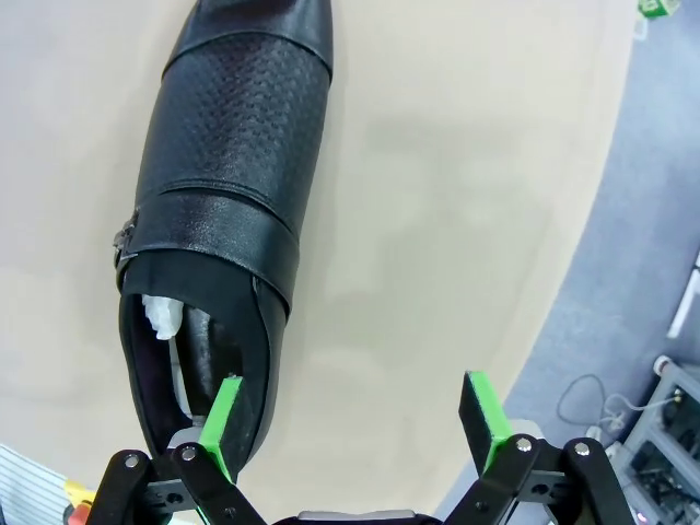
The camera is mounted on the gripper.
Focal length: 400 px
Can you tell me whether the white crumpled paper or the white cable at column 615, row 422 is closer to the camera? white crumpled paper
